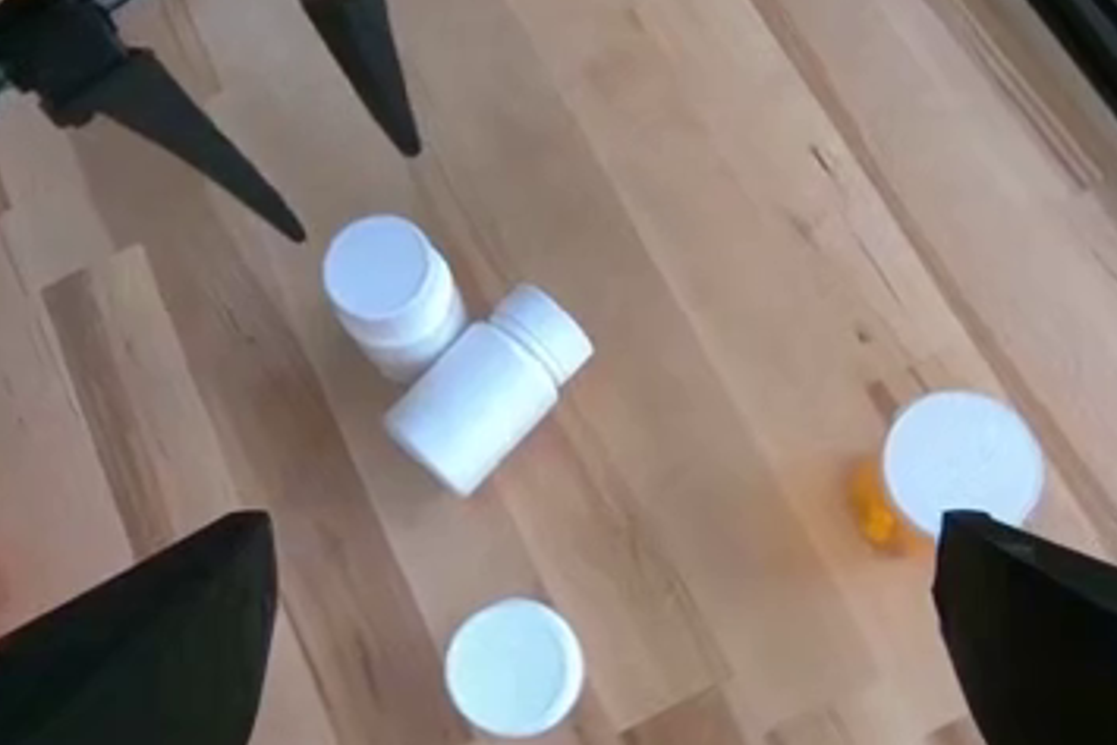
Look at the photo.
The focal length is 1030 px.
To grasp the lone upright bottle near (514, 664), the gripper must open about 0.039 meters.
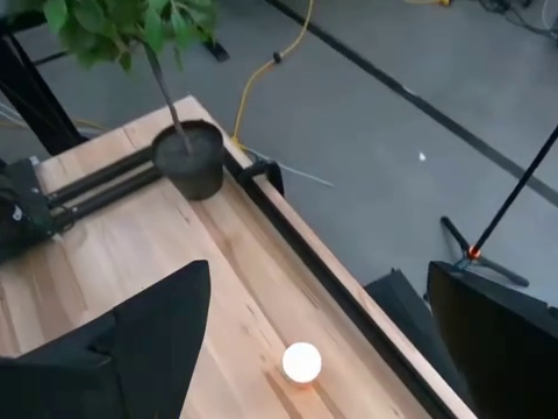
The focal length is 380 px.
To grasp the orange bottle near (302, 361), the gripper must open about 0.049 meters.
